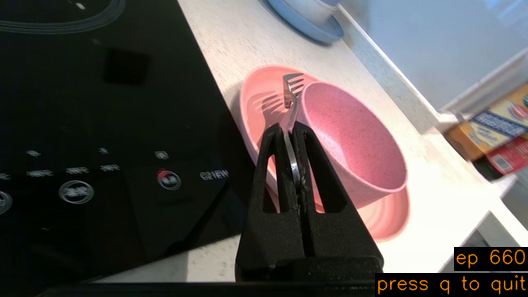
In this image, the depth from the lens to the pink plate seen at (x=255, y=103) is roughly 0.248 m.
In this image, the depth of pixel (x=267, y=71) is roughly 0.258 m.
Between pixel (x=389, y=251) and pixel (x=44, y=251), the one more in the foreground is pixel (x=44, y=251).
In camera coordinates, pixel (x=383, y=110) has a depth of 0.448 m.
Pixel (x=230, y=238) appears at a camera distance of 0.166 m.
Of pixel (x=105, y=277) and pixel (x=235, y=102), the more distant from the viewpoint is pixel (x=235, y=102).
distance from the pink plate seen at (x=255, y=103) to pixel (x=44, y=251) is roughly 0.182 m
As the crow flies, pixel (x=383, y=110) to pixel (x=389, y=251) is 0.276 m.
